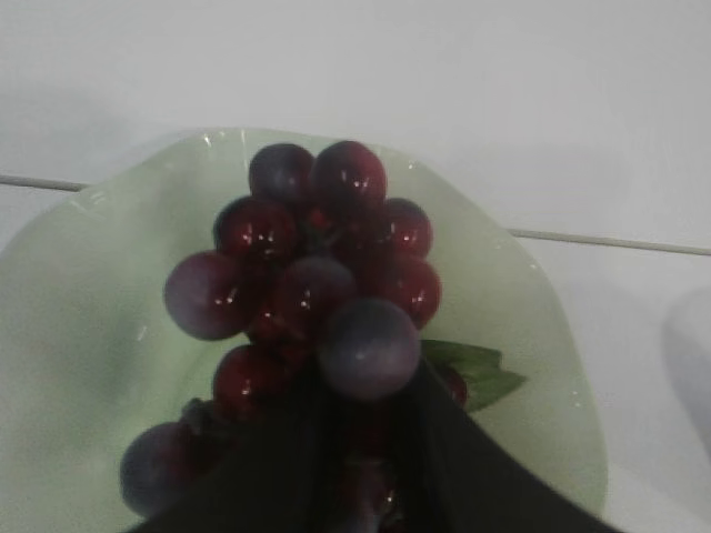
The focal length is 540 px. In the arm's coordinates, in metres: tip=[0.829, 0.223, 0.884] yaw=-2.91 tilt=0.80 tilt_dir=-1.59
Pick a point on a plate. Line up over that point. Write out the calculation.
Plate: at (97, 365)
Going straight down, the gripper lands at: (291, 432)
Gap right in the image ≈ -0.074 m
Gap up in the image ≈ 0.018 m
Image right, in the arm's axes = (cos(yaw), sin(yaw)) = (cos(-2.91), sin(-2.91)) = (-0.973, -0.230)
Image up, in the arm's axes = (-sin(yaw), cos(yaw)) = (0.230, -0.973)
Move = gap right · image right + gap up · image up = -0.074 · (-0.973, -0.230) + 0.018 · (0.230, -0.973) = (0.076, 0.000) m
Goal = tip + move = (0.829, 0.223) + (0.076, 0.000) = (0.905, 0.223) m
Length of the move = √(0.076² + 0.000²) = 0.076 m
Lined up already (within 0.02 m)? 0.076 ≥ 0.02, so no
